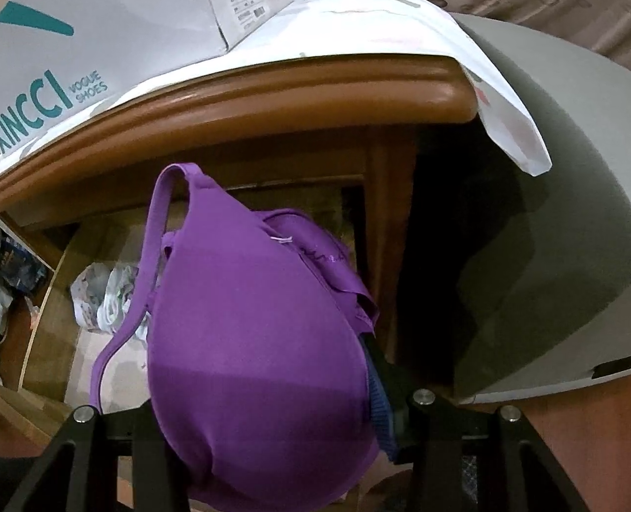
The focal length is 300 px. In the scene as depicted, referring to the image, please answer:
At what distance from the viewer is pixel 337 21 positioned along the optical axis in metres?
0.132

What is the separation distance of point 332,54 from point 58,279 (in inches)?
15.44

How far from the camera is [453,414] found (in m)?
0.072

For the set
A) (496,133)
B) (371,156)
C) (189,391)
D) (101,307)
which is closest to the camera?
(189,391)

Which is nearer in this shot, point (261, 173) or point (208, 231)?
point (208, 231)

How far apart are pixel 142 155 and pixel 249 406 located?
0.119 m

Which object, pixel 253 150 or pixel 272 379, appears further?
pixel 253 150

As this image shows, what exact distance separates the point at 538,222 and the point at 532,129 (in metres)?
0.088

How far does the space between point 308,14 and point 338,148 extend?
11.3 centimetres

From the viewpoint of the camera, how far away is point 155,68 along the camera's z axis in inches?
4.90

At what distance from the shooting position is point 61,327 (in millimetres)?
273

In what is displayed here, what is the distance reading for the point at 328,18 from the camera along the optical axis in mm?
141

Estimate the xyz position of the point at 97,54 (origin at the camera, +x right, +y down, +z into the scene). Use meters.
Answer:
(-0.123, -0.118, 0.110)

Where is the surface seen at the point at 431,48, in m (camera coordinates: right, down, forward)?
(0.047, -0.080, 0.091)

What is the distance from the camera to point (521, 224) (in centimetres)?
19.4

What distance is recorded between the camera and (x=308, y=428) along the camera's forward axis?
3.26 inches

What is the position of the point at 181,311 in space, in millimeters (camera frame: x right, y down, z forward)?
(-35, 15, 73)

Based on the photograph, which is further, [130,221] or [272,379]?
[130,221]

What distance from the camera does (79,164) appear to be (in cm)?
12.3

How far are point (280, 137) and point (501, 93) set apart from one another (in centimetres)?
11.2

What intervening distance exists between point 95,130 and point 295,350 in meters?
0.145

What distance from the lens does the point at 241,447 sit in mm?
71

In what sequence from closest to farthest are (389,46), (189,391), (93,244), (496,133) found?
(189,391), (389,46), (496,133), (93,244)
